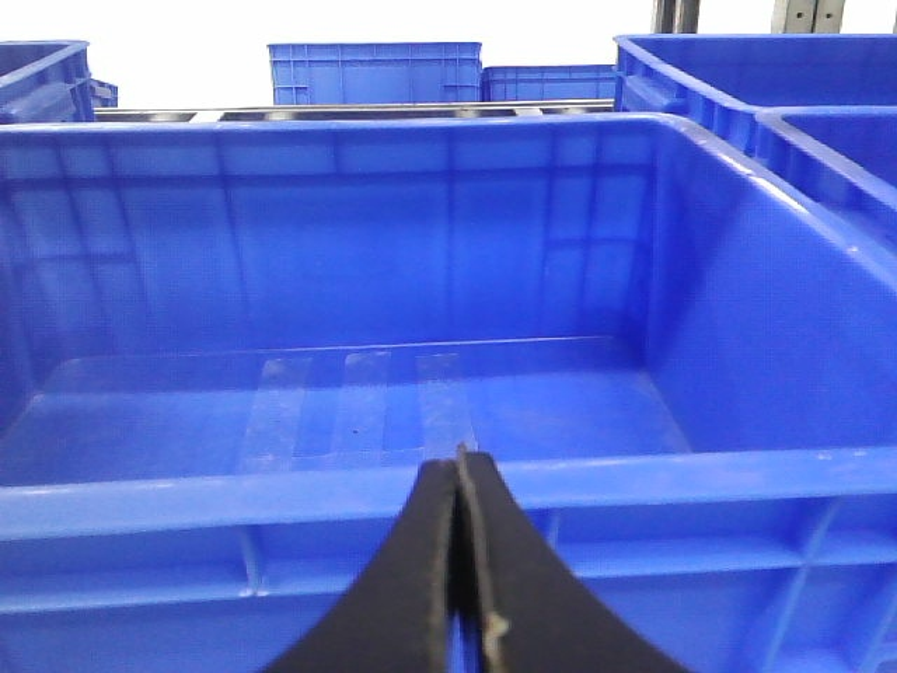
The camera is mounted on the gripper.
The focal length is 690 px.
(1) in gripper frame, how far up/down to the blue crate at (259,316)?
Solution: Down by 92 mm
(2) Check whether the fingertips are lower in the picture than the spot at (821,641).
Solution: No
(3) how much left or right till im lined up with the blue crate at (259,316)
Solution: Left by 132 mm
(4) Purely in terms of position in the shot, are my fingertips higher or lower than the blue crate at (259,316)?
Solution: Lower
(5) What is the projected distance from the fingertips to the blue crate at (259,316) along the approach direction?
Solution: Roughly 346 mm
